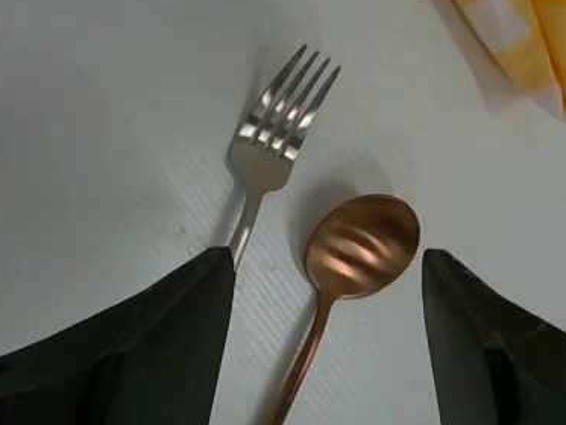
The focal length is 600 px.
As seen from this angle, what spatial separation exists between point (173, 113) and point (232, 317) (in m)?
0.082

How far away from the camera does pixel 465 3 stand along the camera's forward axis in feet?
0.838

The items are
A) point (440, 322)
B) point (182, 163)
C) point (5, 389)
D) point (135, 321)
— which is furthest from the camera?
point (182, 163)

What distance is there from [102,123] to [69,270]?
5.1 cm

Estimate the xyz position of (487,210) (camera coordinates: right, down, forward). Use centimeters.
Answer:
(10.4, -0.1, 29.3)

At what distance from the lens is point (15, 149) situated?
201 millimetres

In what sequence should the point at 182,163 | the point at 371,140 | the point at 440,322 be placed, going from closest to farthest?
the point at 440,322 → the point at 182,163 → the point at 371,140

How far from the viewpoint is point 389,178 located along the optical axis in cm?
26.5

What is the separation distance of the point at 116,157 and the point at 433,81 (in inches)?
5.78

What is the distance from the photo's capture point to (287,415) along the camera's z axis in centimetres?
25.2

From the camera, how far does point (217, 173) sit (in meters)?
0.231

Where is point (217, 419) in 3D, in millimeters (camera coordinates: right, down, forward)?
(-25, 81, 239)

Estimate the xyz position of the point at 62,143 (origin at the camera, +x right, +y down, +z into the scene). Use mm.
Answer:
(-73, -23, 207)

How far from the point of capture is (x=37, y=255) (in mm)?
207

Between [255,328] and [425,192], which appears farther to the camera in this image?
[425,192]

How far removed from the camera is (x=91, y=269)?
0.704 feet

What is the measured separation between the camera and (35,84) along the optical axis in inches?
7.95

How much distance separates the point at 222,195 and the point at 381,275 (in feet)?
0.239

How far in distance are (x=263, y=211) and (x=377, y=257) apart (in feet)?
0.162

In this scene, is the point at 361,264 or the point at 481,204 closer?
the point at 361,264

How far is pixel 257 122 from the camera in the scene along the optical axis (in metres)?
0.233

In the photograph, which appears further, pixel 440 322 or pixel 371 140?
pixel 371 140

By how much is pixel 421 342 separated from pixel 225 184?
0.124 metres
